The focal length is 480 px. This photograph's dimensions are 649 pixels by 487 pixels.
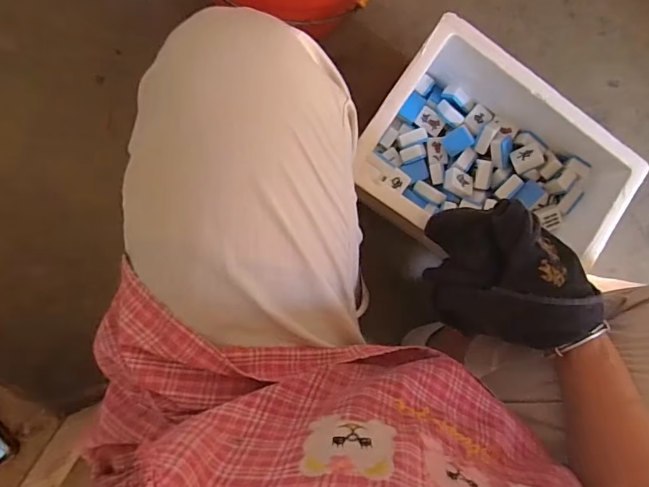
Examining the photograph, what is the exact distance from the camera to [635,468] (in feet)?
1.145

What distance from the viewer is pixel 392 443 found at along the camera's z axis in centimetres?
26.5

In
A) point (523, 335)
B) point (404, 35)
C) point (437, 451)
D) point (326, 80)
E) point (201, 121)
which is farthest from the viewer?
point (404, 35)

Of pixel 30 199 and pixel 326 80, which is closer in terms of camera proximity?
pixel 326 80

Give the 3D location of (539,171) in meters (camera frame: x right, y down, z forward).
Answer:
(0.304, -0.102, 0.640)

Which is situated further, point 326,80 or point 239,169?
point 326,80

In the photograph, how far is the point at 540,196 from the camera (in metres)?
0.627

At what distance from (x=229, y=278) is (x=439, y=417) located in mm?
169

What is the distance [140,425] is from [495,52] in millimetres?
498

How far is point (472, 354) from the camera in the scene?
60.9 centimetres

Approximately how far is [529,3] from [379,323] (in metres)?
0.580

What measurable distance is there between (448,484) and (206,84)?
0.279 meters

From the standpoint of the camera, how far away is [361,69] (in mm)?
721

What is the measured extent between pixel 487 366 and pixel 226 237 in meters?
0.402

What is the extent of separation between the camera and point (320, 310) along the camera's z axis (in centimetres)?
39.2

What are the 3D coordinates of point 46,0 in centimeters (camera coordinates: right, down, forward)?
(-37.3, -33.5, 71.1)

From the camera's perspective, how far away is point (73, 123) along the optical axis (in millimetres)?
749

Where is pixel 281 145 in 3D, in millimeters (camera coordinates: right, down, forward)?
(-27, -67, 332)

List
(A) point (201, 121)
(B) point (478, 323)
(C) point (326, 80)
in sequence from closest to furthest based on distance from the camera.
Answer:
(A) point (201, 121), (C) point (326, 80), (B) point (478, 323)

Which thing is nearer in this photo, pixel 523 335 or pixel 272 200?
pixel 272 200

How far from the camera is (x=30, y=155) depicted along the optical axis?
0.744 meters

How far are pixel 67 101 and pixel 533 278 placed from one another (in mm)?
679

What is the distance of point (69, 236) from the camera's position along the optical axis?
0.777m
